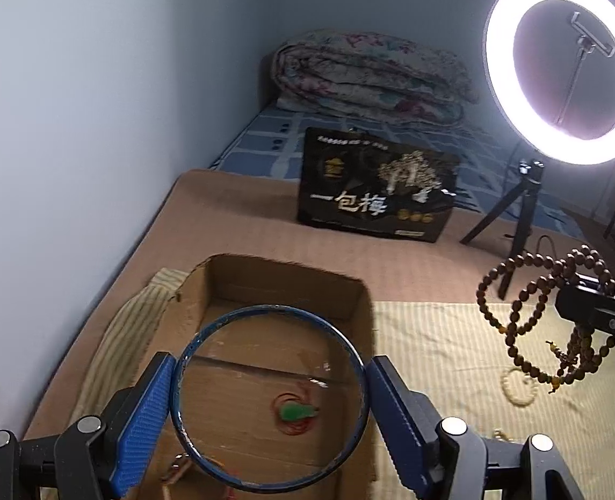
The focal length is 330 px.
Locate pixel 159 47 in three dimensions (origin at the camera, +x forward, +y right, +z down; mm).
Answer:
(388, -207, -307)

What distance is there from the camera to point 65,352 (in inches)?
11.09

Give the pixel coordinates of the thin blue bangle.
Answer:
(268,311)

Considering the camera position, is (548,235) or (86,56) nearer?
(86,56)

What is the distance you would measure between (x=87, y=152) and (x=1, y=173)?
0.408 ft

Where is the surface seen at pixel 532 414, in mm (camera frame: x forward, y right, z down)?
(273, 259, 173)

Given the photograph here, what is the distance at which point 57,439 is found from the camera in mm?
52

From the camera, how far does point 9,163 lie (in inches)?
7.37

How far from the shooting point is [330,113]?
107.3 centimetres

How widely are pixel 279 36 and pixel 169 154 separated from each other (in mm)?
1019

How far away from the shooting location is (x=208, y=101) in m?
0.62

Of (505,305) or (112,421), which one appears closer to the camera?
(112,421)

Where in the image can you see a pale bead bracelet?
(518, 389)

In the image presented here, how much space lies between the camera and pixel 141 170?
42.2 cm

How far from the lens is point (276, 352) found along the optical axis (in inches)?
11.89

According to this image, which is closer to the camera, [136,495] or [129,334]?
[136,495]

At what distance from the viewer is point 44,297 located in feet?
0.82

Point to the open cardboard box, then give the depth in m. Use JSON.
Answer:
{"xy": [338, 483], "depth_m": 0.212}

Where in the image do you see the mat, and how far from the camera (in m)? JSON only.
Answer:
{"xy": [456, 359], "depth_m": 0.329}

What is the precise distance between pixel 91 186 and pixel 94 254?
0.08 meters
